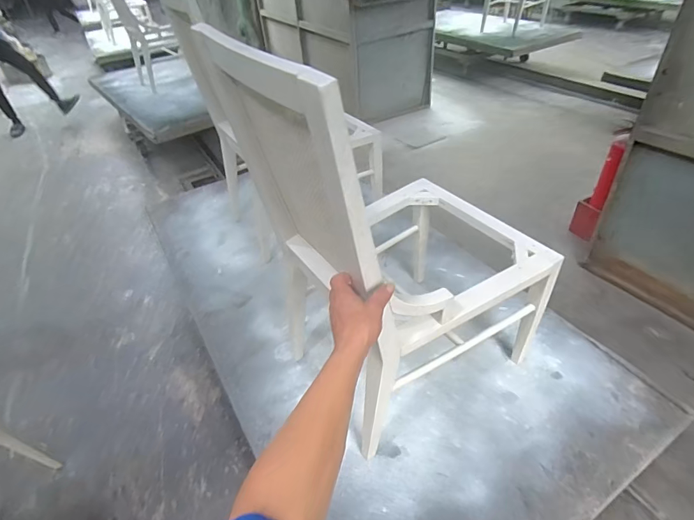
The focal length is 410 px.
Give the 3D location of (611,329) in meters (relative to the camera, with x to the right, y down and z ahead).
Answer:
(1.223, 0.323, 1.880)

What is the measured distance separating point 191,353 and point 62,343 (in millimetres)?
632

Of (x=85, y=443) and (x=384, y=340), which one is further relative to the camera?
(x=85, y=443)

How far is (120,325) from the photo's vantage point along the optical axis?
6.636 ft

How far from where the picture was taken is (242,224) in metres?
1.847

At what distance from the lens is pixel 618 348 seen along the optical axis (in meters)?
1.852

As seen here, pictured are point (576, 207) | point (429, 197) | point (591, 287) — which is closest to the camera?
point (429, 197)

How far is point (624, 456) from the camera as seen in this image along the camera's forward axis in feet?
3.310

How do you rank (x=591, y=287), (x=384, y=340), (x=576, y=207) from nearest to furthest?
(x=384, y=340)
(x=591, y=287)
(x=576, y=207)

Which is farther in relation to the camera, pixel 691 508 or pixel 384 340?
pixel 691 508

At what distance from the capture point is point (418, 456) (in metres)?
1.032

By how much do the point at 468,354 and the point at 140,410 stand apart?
1325 mm

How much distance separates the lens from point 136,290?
7.329 ft

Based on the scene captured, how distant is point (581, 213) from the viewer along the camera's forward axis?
2.235 m

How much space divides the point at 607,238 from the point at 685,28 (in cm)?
87.8

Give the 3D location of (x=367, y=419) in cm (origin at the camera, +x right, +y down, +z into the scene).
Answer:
(4.8, 36.8, 93.7)

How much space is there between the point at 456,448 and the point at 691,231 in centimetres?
142.1

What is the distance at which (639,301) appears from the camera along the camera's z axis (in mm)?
1932

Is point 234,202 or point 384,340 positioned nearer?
point 384,340

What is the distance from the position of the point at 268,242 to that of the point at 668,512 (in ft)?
5.301

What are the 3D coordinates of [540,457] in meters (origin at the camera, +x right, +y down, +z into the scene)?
(0.481, 0.490, 1.010)

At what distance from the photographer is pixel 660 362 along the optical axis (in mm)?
1722

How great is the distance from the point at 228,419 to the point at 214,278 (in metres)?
0.557
